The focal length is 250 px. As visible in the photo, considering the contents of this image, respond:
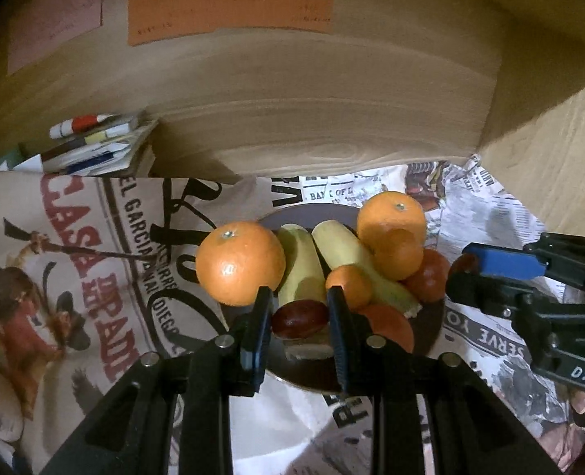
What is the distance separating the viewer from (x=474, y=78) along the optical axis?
24.4 cm

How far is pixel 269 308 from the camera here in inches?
4.21

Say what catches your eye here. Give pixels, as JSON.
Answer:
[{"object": "printed cloth", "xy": [77, 261]}]

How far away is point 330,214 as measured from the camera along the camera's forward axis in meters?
0.26

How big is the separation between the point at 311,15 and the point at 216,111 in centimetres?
14.0

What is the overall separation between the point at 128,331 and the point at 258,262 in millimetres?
131

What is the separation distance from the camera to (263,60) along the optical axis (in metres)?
0.20

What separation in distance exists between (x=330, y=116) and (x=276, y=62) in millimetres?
90

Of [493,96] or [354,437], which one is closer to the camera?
[354,437]

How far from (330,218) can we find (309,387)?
0.545 feet

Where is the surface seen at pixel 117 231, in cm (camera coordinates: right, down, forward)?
(-13.0, -0.3, 15.3)

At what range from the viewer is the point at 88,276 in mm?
155

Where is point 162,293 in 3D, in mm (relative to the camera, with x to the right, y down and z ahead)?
(-115, 50, 197)

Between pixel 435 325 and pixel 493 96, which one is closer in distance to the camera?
pixel 435 325

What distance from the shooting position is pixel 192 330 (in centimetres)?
17.2

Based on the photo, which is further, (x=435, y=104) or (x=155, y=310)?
(x=435, y=104)

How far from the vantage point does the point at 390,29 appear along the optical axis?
192 mm

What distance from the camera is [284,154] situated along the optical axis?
283 mm
